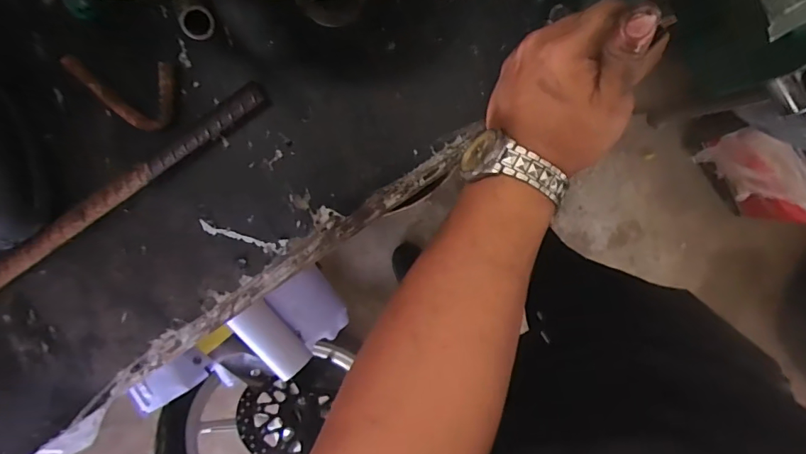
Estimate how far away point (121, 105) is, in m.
0.34
